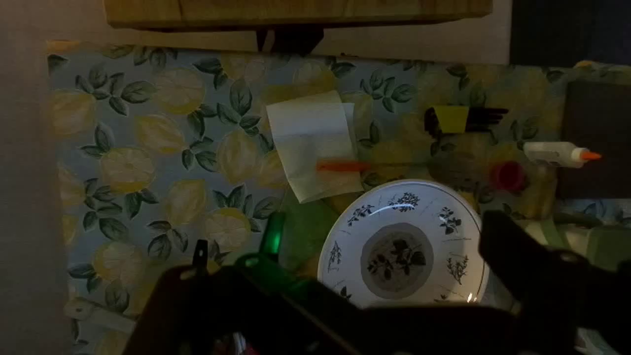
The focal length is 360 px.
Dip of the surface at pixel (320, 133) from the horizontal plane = 3 deg
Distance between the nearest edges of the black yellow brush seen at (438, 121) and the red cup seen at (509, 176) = 6.7 cm
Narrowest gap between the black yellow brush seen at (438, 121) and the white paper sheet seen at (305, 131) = 13.8 cm
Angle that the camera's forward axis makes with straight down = 14 deg
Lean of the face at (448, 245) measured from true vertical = 65 deg
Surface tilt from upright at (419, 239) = 89 deg
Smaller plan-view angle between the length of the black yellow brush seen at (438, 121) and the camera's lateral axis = 1 deg
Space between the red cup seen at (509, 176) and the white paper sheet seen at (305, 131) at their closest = 27.0 cm
